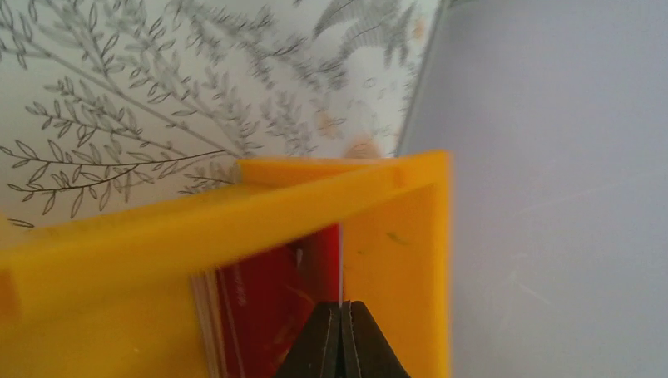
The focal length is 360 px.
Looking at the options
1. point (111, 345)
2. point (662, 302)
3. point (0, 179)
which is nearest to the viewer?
point (0, 179)

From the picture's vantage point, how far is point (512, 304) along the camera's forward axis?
0.233 meters

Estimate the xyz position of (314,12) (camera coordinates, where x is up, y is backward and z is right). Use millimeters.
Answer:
(89, -180, -10)

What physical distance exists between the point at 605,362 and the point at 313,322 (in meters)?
0.207

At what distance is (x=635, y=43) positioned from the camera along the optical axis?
24.9 cm

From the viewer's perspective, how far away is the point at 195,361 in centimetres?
14.1

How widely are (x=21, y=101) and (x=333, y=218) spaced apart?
94 millimetres

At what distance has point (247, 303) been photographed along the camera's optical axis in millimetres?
125

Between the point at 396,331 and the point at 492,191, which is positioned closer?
the point at 396,331

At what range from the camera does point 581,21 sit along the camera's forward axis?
0.278 meters

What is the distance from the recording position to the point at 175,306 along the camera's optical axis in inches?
5.26

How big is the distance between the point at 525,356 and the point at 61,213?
249 mm

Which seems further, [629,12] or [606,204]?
[629,12]

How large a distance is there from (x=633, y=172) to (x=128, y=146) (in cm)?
27.8

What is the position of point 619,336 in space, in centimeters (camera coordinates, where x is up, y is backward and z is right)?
(-8.3, -19.6, 16.0)

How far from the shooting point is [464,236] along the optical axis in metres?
0.269

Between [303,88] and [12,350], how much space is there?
0.475ft

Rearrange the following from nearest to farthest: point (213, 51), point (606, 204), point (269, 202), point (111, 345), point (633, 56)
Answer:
point (269, 202) → point (111, 345) → point (213, 51) → point (606, 204) → point (633, 56)

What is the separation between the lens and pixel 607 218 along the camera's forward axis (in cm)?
22.1

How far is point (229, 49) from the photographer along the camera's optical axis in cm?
14.6

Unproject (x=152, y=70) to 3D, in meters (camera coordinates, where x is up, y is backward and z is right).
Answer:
(0.041, -0.125, -0.063)

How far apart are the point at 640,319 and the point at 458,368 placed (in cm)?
10.7

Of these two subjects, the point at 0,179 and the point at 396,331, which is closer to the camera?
the point at 0,179
